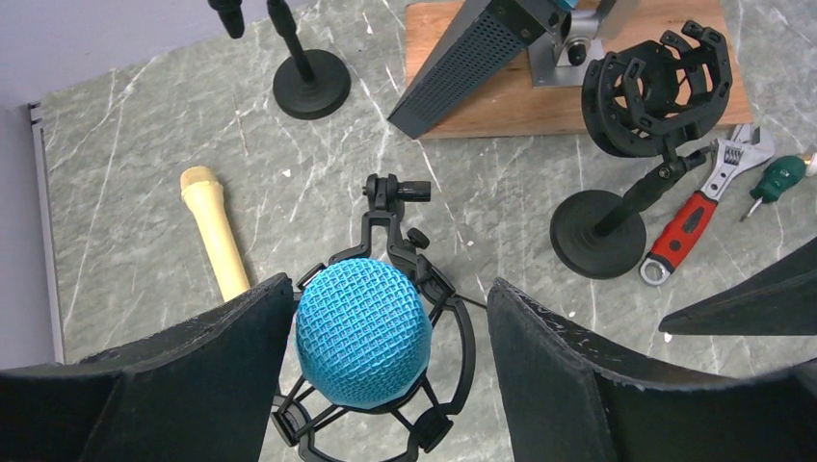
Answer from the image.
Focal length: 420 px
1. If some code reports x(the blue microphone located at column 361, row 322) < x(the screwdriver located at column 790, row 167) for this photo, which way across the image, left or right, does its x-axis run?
Right
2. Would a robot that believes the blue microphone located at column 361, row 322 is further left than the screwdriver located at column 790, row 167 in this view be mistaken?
No
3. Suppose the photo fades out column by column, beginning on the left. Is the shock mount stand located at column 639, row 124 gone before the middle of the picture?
No
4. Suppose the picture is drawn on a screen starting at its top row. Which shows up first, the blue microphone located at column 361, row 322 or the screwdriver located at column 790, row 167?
The screwdriver
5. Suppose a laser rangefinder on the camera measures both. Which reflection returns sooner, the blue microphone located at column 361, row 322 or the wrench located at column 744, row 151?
The blue microphone
